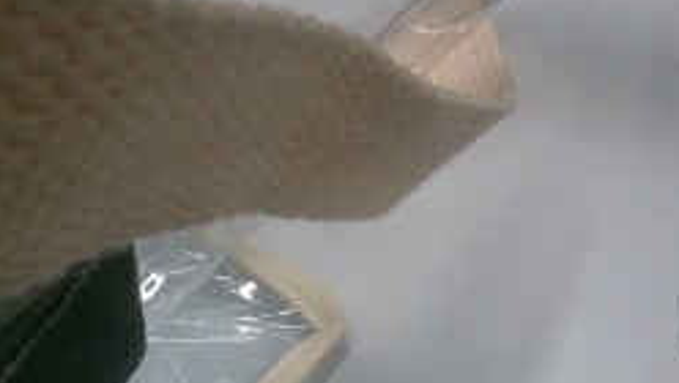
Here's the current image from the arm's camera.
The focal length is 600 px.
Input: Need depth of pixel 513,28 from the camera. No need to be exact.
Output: roughly 15 inches
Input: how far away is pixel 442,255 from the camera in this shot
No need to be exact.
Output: roughly 9 inches
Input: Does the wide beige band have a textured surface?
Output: Yes, its surface has a bumpy, woven-looking texture.
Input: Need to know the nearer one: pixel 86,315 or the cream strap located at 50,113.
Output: the cream strap located at 50,113
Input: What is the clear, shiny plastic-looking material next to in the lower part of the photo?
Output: It is next to a dark piece of material on its left and a bent cream-coloured edge on its right.
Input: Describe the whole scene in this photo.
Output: A wide, beige, woven-looking band stretches in from the left and folds near the top centre. Below it are a dark piece of material, some shiny clear plastic and a bent cream-coloured strip. The background is a plain, pale grey surface, and the picture is a little blurry.
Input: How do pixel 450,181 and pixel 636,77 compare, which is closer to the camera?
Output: pixel 450,181
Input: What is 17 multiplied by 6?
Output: 17 multiplied by 6 is 102.
